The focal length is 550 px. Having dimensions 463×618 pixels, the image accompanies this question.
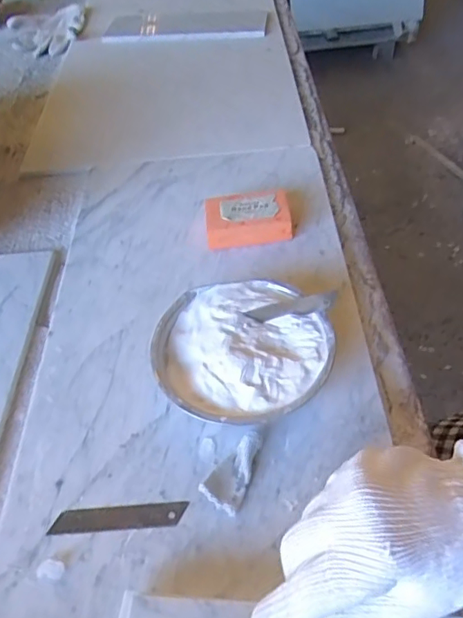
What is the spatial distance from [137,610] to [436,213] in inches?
66.60

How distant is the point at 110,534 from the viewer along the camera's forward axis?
0.408 meters

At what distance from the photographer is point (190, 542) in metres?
0.402

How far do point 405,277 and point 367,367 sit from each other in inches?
47.23

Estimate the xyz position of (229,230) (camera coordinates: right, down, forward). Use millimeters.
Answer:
(-2, -84, 586)

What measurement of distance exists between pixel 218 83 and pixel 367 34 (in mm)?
1986

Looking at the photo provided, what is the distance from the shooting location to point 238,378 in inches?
16.96

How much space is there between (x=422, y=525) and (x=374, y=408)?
0.183 m

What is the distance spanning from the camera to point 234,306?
483 mm

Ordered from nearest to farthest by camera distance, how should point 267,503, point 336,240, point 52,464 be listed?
point 267,503 < point 52,464 < point 336,240

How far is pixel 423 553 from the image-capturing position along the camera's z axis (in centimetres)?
27.4

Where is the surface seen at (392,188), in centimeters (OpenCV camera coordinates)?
(58.0, -43.4, 194.4)

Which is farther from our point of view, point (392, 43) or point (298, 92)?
point (392, 43)

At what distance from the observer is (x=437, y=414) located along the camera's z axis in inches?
54.40

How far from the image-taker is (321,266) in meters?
0.575

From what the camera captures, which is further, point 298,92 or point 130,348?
point 298,92

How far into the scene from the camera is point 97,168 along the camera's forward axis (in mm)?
738

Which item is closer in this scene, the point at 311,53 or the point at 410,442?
the point at 410,442

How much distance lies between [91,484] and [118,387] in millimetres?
90

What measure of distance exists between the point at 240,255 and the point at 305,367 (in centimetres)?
19.3

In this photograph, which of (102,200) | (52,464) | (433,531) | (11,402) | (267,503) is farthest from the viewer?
(102,200)

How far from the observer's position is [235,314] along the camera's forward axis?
474mm

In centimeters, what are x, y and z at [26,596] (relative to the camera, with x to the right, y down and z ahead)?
(-13.8, 19.4, 38.7)
